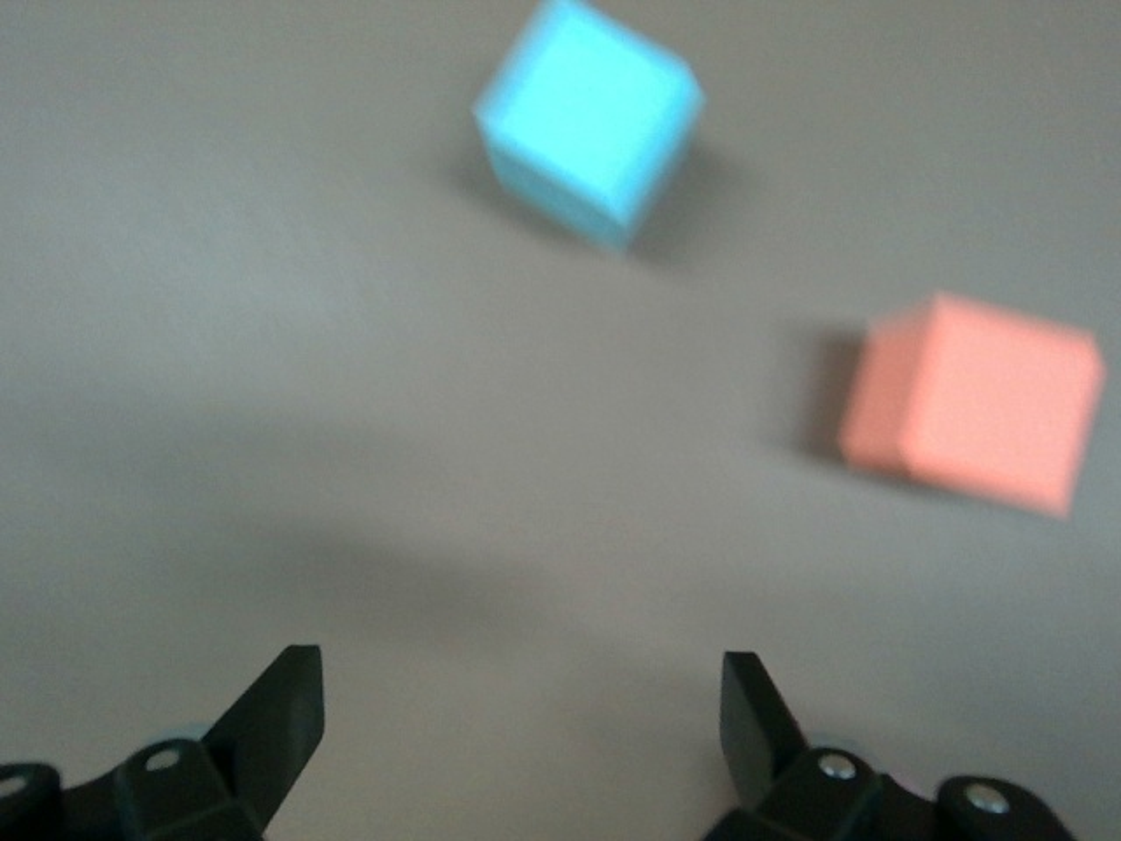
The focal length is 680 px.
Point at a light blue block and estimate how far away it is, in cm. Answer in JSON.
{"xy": [585, 114], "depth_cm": 24.9}
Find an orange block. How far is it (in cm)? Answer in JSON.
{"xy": [974, 395], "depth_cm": 23.3}
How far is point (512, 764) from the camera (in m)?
0.31
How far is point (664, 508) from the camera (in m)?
0.30
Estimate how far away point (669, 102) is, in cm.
24.7
